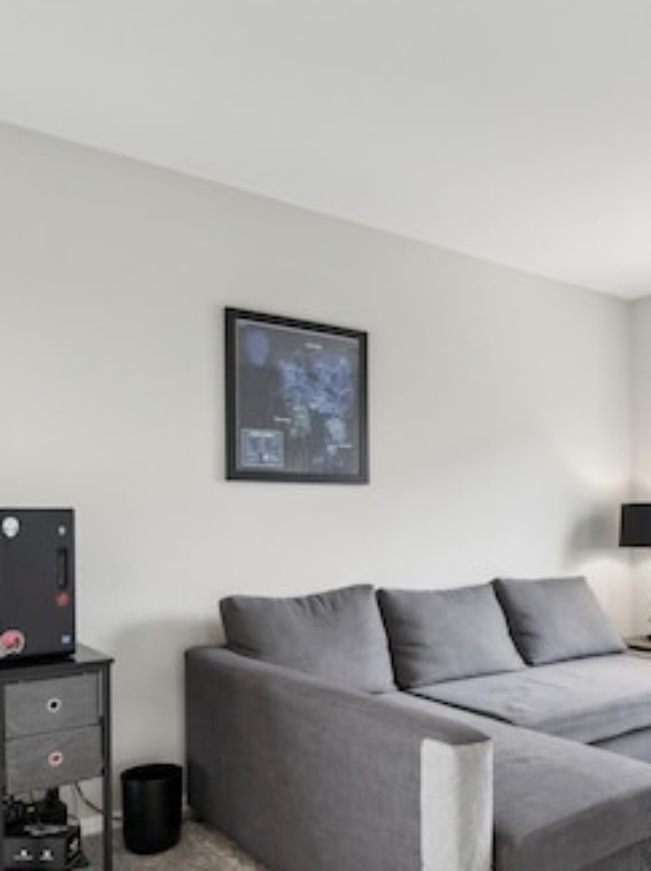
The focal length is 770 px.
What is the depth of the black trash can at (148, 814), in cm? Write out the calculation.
Edge pixels: (151, 762), (151, 855)
Actual size ≈ 32.4 cm
Size in pixels = 855 - 762 = 93 px
Distance = focal length * actual size / size in pixels = 770 * 32.4 / 93 = 268.3 cm
